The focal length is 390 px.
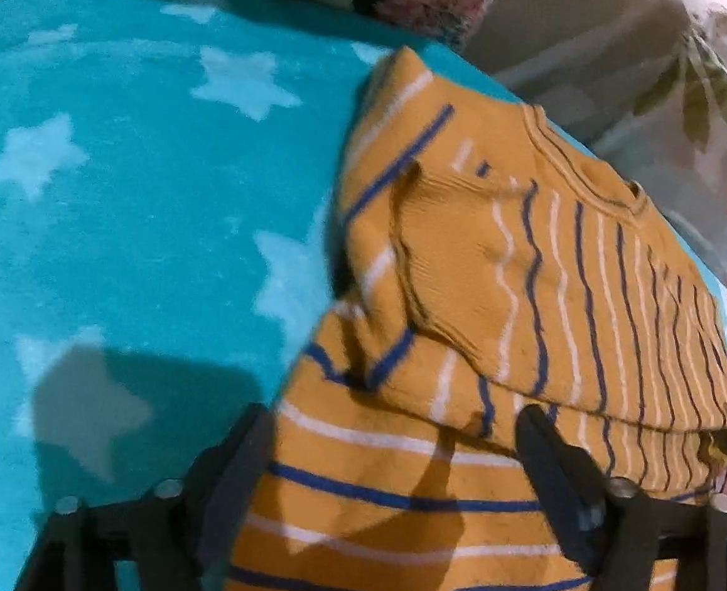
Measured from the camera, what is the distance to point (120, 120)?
0.143 meters

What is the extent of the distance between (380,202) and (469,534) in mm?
138

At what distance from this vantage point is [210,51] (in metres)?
0.174

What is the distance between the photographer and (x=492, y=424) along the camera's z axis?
132mm

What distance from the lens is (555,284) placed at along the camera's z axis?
0.183 m

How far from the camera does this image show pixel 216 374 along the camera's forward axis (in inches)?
5.06

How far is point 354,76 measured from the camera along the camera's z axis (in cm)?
20.6

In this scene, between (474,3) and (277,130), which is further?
(474,3)

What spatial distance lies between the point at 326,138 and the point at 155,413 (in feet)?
0.480

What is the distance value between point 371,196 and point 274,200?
43 millimetres

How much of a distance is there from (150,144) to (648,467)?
326 millimetres

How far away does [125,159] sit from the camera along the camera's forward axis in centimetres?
14.0

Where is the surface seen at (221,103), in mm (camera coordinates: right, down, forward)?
(-72, -95, 166)

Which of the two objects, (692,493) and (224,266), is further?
(692,493)

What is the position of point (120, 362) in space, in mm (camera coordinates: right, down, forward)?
(-87, 23, 116)

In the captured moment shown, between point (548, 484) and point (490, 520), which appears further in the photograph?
point (490, 520)

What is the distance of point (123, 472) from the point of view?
0.339ft
